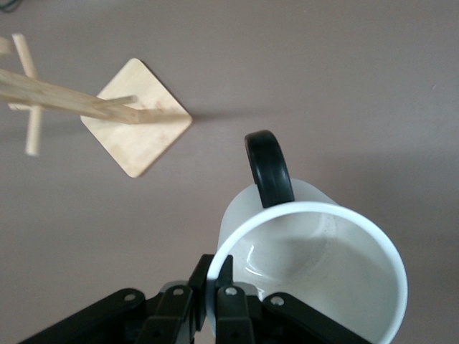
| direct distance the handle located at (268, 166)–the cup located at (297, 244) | 93 millimeters |
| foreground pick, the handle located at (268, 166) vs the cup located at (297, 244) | the handle |
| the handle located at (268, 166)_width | 16 millimeters |
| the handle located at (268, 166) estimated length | 37 millimeters |
